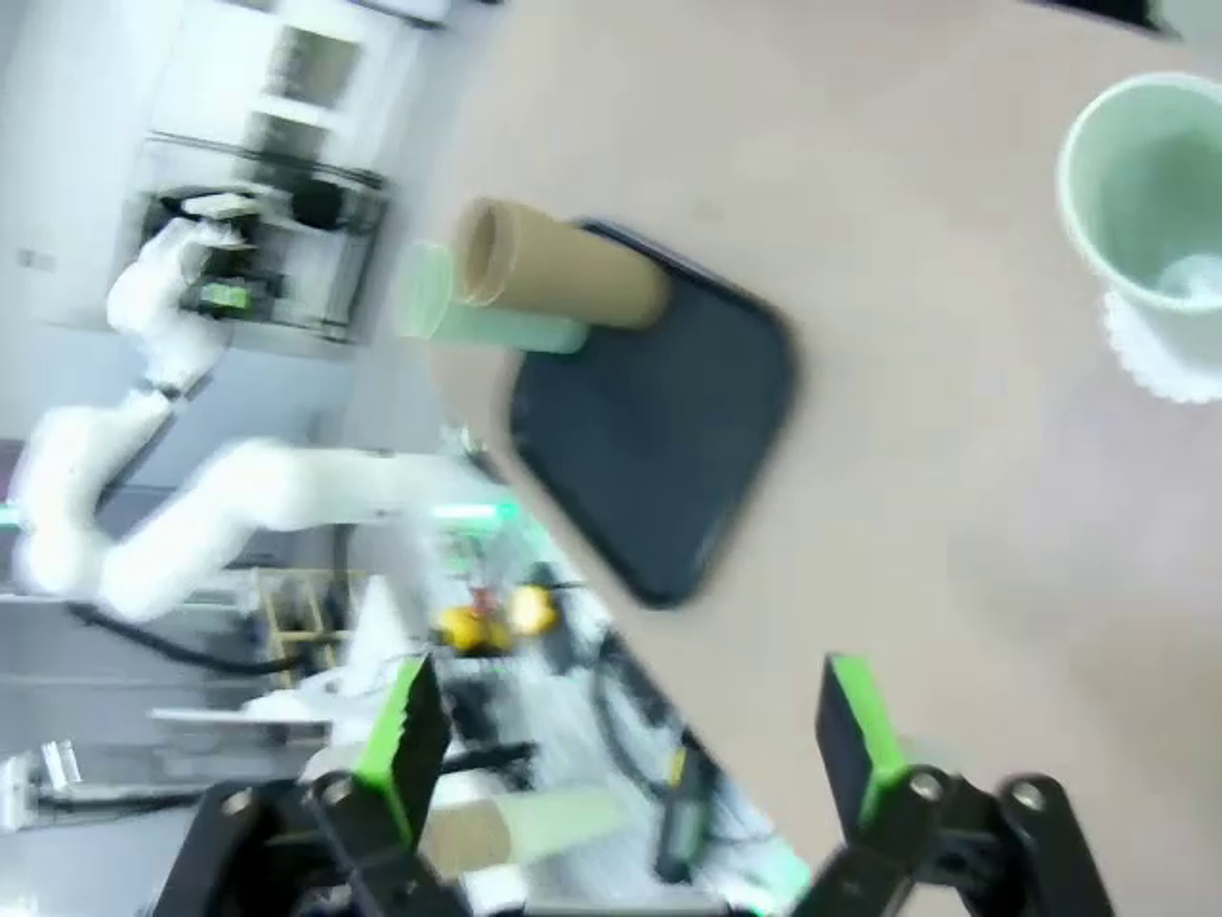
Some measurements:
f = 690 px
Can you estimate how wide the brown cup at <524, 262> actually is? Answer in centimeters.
roughly 7.1 cm

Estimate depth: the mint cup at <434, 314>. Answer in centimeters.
Depth: 56.4 cm.

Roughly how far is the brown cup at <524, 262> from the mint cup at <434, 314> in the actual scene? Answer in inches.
It comes to 5.0 in.

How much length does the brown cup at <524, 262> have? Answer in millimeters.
180 mm, roughly.

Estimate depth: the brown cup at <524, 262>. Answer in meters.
0.473 m or so.

